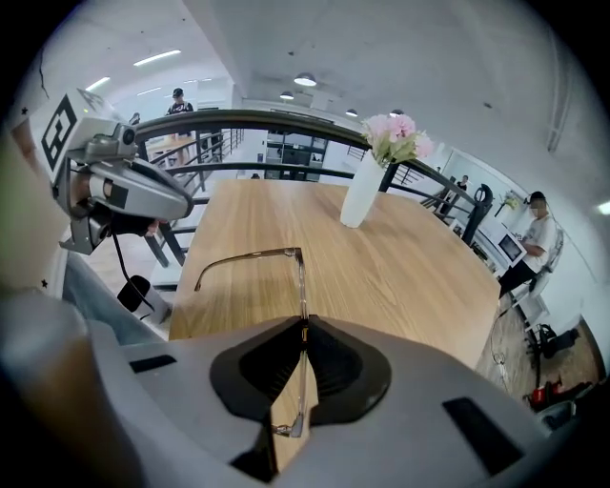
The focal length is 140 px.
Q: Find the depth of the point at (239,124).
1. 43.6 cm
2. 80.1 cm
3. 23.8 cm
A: 1.
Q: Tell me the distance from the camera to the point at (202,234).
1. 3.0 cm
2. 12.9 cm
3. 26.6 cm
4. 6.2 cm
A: 3.
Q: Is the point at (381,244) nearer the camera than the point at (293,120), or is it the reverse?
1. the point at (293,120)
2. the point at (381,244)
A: 2.
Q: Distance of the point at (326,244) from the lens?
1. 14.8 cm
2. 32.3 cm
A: 2.
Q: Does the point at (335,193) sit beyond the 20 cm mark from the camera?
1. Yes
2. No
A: 1.
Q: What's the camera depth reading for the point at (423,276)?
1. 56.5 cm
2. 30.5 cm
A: 2.
